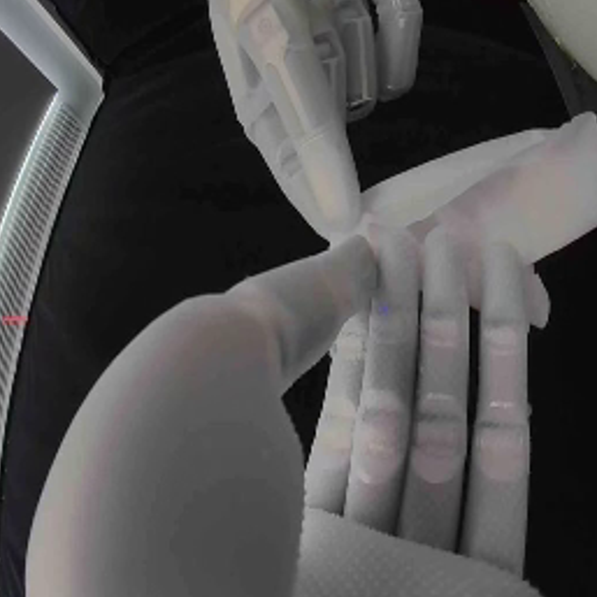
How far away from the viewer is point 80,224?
40.27 inches

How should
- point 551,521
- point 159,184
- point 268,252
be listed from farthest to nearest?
1. point 159,184
2. point 268,252
3. point 551,521

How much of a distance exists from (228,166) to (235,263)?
255 mm

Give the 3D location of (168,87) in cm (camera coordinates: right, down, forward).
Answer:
(-48.5, -67.1, 108.5)

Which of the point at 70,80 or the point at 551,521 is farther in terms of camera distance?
the point at 70,80

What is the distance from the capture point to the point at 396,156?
2.261 ft

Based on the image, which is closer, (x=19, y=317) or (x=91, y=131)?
(x=19, y=317)

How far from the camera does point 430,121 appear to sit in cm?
69.3

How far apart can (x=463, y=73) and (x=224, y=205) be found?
690 mm

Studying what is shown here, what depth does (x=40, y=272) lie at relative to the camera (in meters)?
1.033

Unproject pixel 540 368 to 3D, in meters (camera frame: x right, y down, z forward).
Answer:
(0.444, 0.084, 0.478)

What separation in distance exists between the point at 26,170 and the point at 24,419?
2.640 ft

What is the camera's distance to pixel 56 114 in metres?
1.095

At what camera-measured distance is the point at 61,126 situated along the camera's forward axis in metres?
1.124

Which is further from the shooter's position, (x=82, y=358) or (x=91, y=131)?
(x=91, y=131)

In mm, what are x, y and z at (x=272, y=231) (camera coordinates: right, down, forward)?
(-58, -124, 724)

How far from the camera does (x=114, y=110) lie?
1200 millimetres

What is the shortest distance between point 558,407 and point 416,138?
0.542 metres

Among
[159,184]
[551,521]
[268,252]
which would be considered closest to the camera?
[551,521]

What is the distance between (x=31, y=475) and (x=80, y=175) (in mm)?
977

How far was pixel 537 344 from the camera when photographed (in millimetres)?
490

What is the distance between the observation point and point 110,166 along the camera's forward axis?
3.488ft

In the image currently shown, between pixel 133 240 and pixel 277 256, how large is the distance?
1.603 feet
